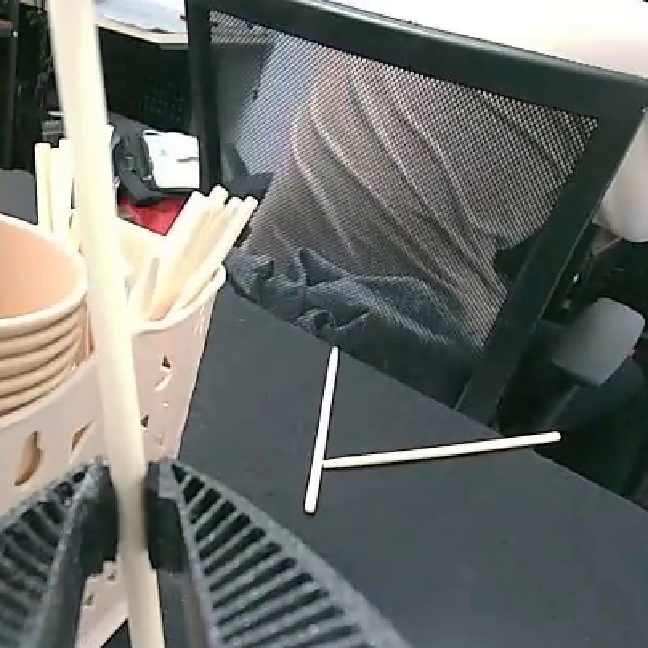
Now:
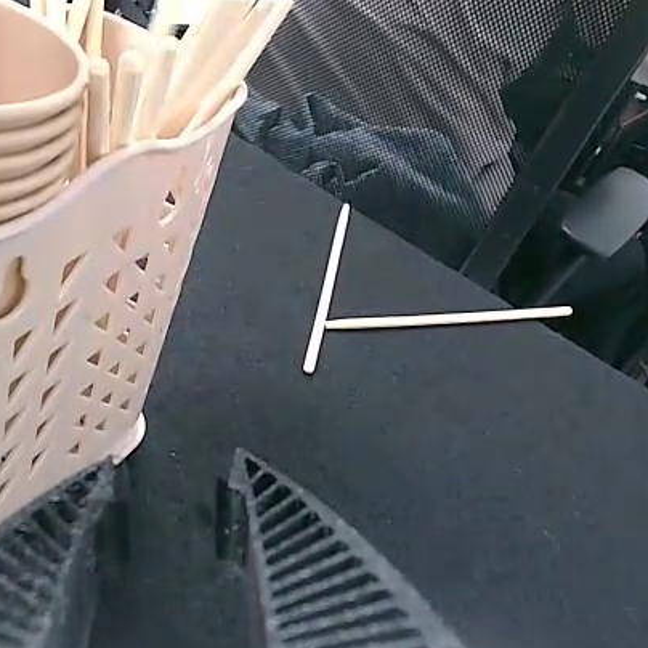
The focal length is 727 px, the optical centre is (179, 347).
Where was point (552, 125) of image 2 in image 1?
[523, 263]
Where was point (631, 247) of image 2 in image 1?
[624, 368]
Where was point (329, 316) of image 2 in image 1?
[326, 456]
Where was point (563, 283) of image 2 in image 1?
[562, 408]
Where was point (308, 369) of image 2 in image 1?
[309, 509]
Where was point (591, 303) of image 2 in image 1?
[593, 425]
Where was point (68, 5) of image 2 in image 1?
[71, 210]
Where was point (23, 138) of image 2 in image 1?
[36, 339]
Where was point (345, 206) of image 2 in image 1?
[334, 350]
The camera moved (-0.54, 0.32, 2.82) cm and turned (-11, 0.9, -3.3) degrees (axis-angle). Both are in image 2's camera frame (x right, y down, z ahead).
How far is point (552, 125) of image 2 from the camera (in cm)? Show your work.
In image 1: (523, 263)
Lens distortion: small
Corrected for the turn = (523, 263) rotated by (11, -0.9, 3.3) degrees = (531, 139)
Parallax in x = 531 - 552 = -21 px
Pixels from centre = 531 - 179 = 352 px
Depth = (focal length · move right - pixels from centre · move ahead) / parallax = (727 · (-0.54) - 352 · 2.82) / (-21) = (-392.58 - 992.64) / (-21) = -1385.22 / (-21) = 66.0 cm
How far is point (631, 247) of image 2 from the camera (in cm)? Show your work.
In image 1: (624, 368)
Lens distortion: small
Corrected for the turn = (624, 368) rotated by (11, -0.9, 3.3) degrees = (615, 253)
Parallax in x = 615 - 631 = -16 px
Pixels from centre = 615 - 179 = 436 px
Depth = (focal length · move right - pixels from centre · move ahead) / parallax = (727 · (-0.54) - 436 · 2.82) / (-16) = (-392.58 - 1229.52) / (-16) = -1622.1 / (-16) = 101.4 cm
